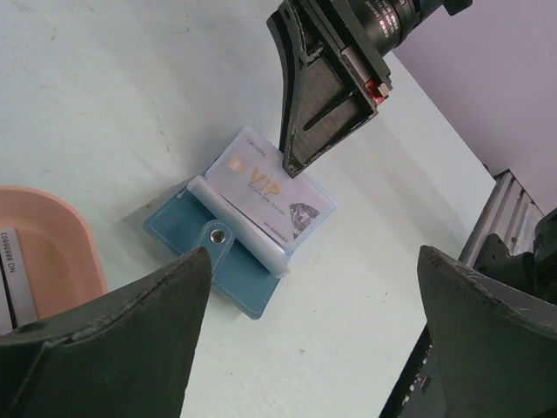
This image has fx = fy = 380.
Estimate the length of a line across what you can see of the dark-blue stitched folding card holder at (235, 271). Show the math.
Actual size ≈ 9.7 cm
Edge pixels: (196, 177), (290, 256)
Size in the image = sqrt((290 - 196)^2 + (256 - 177)^2) = 123 px
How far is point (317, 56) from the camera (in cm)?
26.1
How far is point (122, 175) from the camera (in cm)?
27.7
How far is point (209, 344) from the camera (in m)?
0.259
